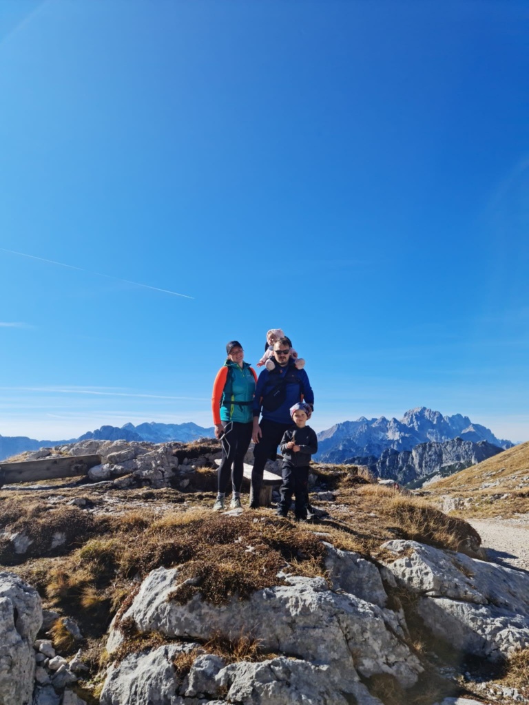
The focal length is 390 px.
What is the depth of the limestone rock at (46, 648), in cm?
579.7
